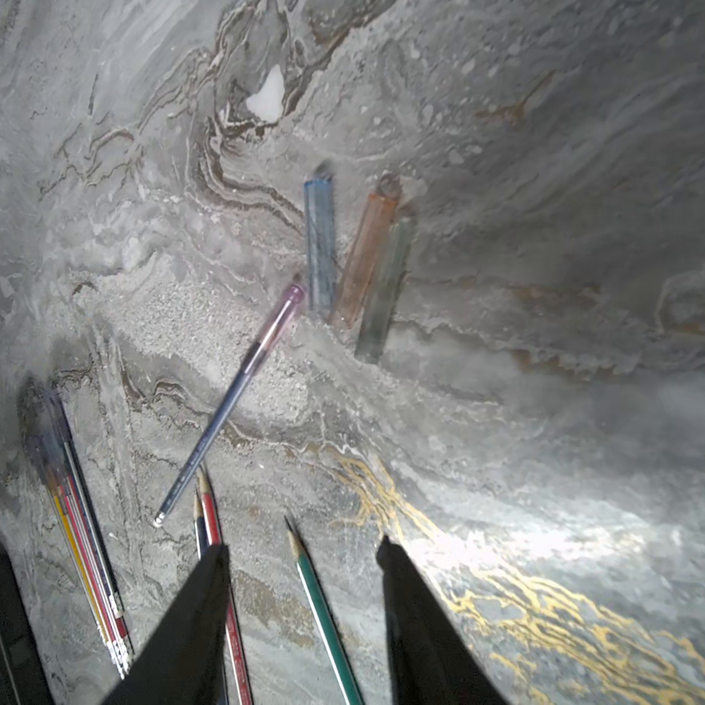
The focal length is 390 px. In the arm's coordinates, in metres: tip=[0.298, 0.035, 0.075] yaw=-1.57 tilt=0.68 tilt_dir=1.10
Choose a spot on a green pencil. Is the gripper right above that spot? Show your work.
Green pencil: at (313, 586)
Where the gripper would land: (417, 461)
Gap right in the image ≈ -0.047 m
Gap up in the image ≈ -0.073 m
Image right, in the arm's axes = (cos(yaw), sin(yaw)) = (cos(-1.57), sin(-1.57)) = (0.001, -1.000)
Image up, in the arm's axes = (-sin(yaw), cos(yaw)) = (1.000, 0.001)
Move = gap right · image right + gap up · image up = -0.047 · (0.001, -1.000) + (-0.073) · (1.000, 0.001) = (-0.073, 0.047) m
Goal = tip + move = (0.298, 0.035) + (-0.073, 0.047) = (0.225, 0.082) m
Length of the move = √((-0.073)² + 0.047²) = 0.087 m
Lined up (within 0.02 m)? 0.087 ≥ 0.02, so no
